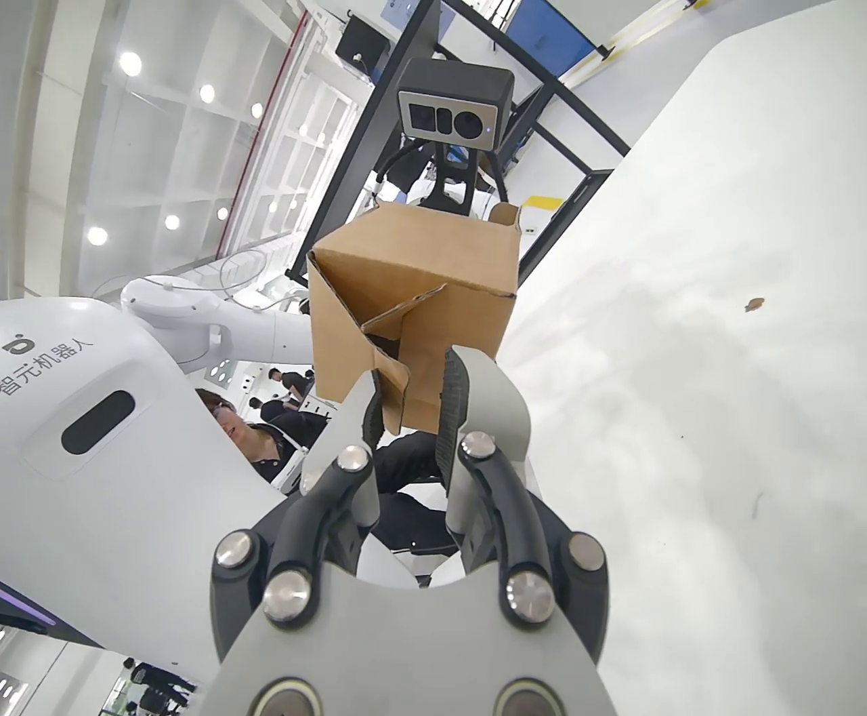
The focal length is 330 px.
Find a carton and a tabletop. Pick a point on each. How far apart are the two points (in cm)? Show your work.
Carton: at (420, 271), depth ≈ 14.0 cm
Tabletop: at (677, 373), depth ≈ 27.6 cm
Difference in the image plane ≈ 22.6 cm
Depth difference = 27.6 - 14.0 = 13.6 cm
Total distance = √(difference in the image plane² + depth difference²) = √(22.6² + 13.6²) = 26.4 cm
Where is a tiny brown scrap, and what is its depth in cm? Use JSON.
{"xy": [754, 305], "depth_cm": 24.2}
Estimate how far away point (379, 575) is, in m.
0.419
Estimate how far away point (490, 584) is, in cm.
6.4
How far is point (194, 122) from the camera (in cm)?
330.7
